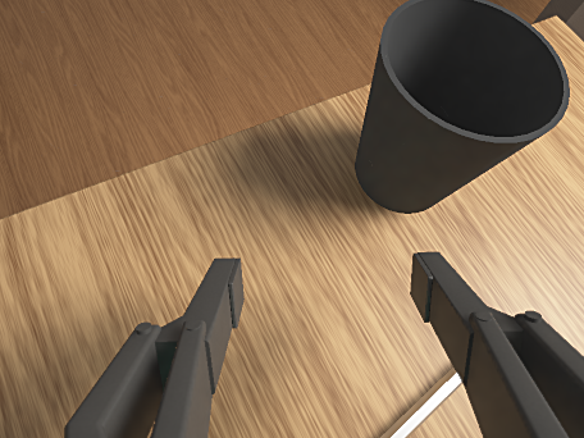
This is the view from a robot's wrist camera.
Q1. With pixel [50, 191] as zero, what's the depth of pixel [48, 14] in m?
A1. 0.279 m

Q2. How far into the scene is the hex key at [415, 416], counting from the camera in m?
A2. 0.203 m

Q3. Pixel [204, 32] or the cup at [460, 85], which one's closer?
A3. The cup at [460, 85]

